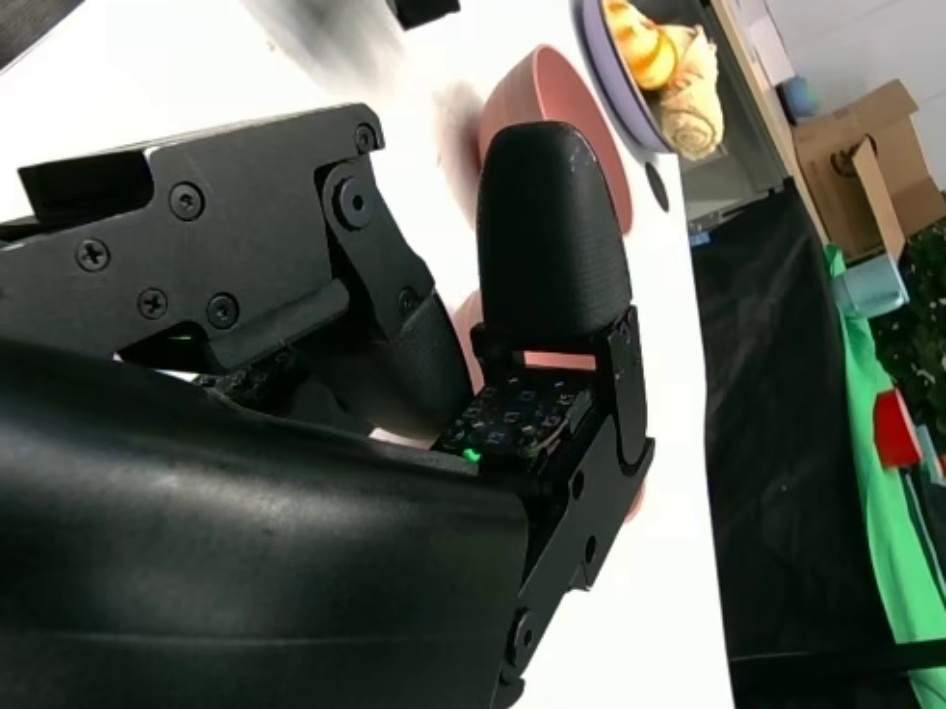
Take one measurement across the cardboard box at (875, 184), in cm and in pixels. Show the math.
Physical size ≈ 37.3 cm
Opposite edges: (845, 106), (901, 250)
Apparent size = √((901 − 845)² + (250 − 106)²) = 155 px
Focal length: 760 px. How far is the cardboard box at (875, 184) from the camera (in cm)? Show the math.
Depth = focal length × physical size / apparent size = 760 × 37.3 / 155 = 182.9 cm
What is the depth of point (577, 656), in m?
0.36
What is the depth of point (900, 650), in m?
0.75
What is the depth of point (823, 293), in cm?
100.3
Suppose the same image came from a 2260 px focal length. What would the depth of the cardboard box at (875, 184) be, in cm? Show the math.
Depth = focal length × physical size / apparent size = 2260 × 37.3 / 155 = 543.9 cm
